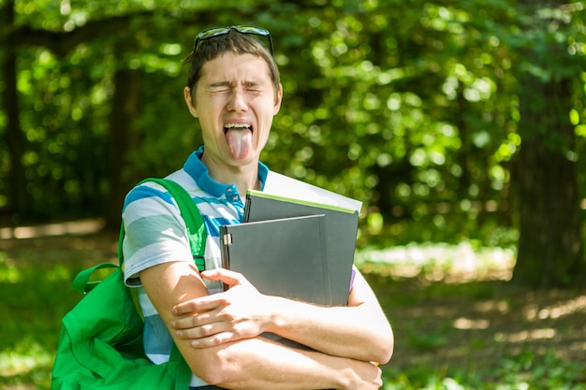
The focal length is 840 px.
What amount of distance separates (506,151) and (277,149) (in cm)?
286

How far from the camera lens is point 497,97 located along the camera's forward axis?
8.52m

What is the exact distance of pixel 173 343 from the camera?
2039 millimetres

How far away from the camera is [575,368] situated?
5473 mm

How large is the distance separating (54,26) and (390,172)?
980cm

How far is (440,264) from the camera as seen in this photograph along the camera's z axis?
1129 cm

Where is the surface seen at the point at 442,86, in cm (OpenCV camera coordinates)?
(218, -159, 1234)

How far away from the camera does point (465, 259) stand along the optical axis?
38.0ft

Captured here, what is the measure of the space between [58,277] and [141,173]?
3523 mm

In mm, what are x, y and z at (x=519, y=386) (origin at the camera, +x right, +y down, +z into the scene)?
(1372, 1165, 5117)

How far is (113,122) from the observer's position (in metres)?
16.1

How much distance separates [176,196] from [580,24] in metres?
4.51

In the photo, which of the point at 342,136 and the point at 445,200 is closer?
the point at 342,136

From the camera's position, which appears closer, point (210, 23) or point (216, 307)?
point (216, 307)

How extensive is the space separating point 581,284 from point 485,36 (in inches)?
130

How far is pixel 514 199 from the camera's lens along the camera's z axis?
43.4ft

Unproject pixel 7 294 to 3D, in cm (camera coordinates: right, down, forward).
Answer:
(-326, 113, 960)

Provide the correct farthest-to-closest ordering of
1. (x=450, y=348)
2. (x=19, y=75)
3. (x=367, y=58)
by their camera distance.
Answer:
(x=19, y=75) → (x=367, y=58) → (x=450, y=348)

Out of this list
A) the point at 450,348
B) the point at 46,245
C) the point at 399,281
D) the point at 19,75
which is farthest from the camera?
the point at 19,75

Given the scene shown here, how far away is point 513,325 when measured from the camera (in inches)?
276

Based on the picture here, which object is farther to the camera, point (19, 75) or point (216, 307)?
point (19, 75)

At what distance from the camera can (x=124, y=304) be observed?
2100 millimetres

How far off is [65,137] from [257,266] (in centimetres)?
2241
